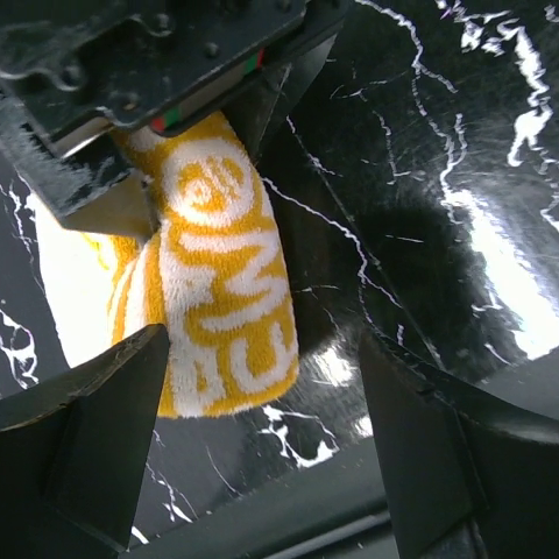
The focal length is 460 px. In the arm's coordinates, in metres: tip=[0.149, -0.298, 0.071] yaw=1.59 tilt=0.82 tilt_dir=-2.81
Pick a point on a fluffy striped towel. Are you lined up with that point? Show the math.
Fluffy striped towel: pixel (209, 278)
Spot straight below the gripper: (274, 334)
Gap right in the picture ≈ -0.018 m
Gap up in the picture ≈ 0.020 m
Picture right, in the arm's axes = (cos(yaw), sin(yaw)) = (cos(1.59), sin(1.59)) = (-0.019, 1.000)
Picture up, in the arm's axes = (-sin(yaw), cos(yaw)) = (-1.000, -0.019)
Move = gap right × picture right + gap up × picture up = -0.018 × (-0.019, 1.000) + 0.020 × (-1.000, -0.019) = (-0.020, -0.018) m
Goal = tip + move = (0.149, -0.298) + (-0.020, -0.018) = (0.129, -0.316) m
Distance to move = √((-0.020)² + (-0.018)²) = 0.027 m
Lined up (within 0.02 m)? 0.027 ≥ 0.02, so no
